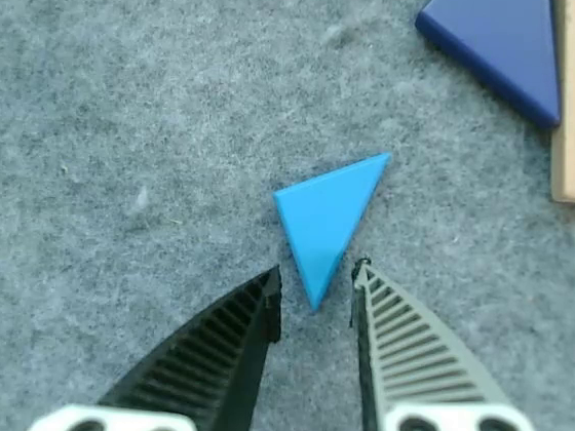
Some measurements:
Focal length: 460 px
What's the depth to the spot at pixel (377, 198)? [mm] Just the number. 134
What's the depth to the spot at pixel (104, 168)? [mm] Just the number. 147
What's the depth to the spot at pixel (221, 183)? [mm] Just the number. 141
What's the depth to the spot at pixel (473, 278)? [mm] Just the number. 128
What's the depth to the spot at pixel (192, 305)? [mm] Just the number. 140
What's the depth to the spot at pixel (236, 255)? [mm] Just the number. 139
